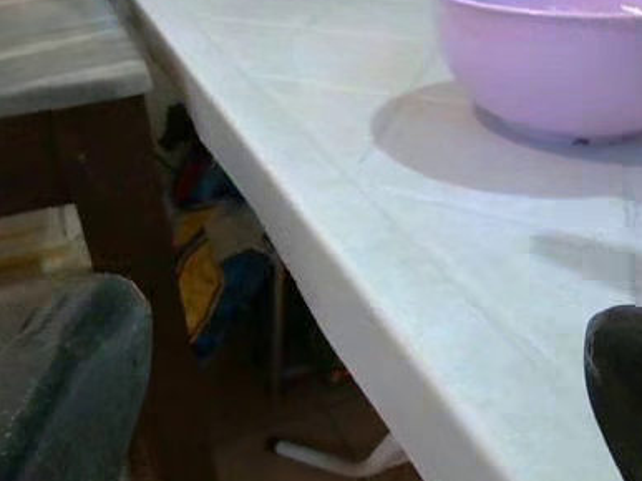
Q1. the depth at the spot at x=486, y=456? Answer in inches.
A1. 6.3 in

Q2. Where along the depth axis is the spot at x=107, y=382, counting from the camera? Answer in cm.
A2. 8.1 cm

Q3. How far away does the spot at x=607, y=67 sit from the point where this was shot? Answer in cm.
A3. 24.9 cm

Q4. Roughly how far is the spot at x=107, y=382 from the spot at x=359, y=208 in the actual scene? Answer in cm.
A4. 19.3 cm

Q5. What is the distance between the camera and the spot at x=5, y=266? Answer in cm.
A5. 98.0 cm

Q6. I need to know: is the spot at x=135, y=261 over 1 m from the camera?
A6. no

